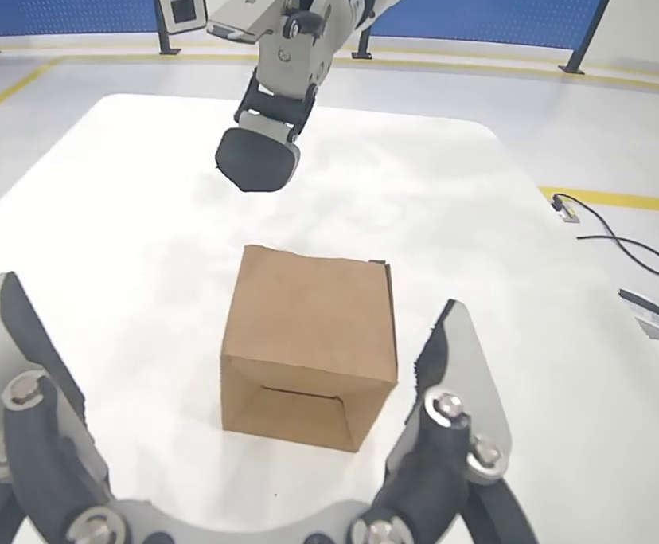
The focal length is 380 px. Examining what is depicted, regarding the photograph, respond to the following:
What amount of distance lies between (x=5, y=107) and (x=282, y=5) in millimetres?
2580

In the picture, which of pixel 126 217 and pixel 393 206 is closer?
pixel 126 217

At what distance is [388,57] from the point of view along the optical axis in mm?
2903

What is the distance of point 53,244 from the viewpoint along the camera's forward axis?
0.299 m

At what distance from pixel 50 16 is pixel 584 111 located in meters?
3.608

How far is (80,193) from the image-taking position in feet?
1.178

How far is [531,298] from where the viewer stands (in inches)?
14.15

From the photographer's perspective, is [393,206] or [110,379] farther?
[393,206]

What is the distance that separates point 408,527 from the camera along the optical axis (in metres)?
0.066

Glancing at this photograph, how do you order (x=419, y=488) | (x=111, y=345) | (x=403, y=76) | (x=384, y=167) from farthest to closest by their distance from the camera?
(x=403, y=76), (x=384, y=167), (x=111, y=345), (x=419, y=488)

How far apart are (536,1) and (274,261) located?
3407 mm

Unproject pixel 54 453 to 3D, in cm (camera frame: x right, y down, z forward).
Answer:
(-4.7, 3.2, 5.6)

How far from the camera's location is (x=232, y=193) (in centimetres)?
40.0

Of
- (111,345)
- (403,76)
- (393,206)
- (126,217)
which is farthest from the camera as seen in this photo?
(403,76)

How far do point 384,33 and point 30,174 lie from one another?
303.2cm

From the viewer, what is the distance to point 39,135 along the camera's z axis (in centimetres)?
163.9

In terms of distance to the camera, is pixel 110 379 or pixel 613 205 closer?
pixel 110 379

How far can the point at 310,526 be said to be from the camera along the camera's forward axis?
0.060m

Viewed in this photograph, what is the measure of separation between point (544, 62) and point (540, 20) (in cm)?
30.8

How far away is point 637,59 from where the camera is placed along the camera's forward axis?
3042mm

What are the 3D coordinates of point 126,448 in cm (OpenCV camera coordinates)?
(-11.5, 10.2, 19.6)

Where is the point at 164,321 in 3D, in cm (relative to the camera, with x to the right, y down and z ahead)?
(-12.2, 3.7, 26.6)

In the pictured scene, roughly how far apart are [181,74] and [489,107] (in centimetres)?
188.0
